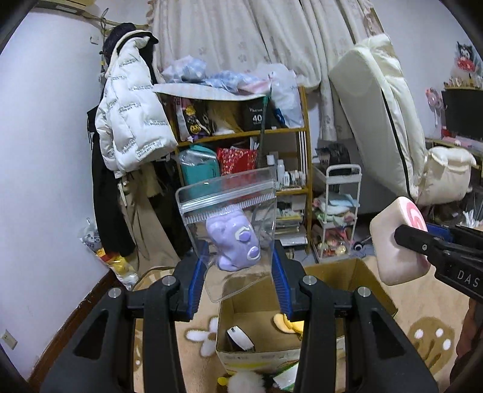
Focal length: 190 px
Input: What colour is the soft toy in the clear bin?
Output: The soft toy is lilac.
Input: Tell me how far into the scene the open cardboard box at (350,272) sits, measured from the camera. Measure in cm.
Output: About 28.2 centimetres.
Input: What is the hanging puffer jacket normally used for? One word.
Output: Warmth
Input: teleop here, will the lilac soft toy at (234,241) fit between the pads at 4.6 centimetres open? Reply YES or NO.
Output: YES.
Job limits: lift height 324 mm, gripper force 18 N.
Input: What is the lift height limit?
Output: 324 mm
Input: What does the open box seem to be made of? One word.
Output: Cardboard
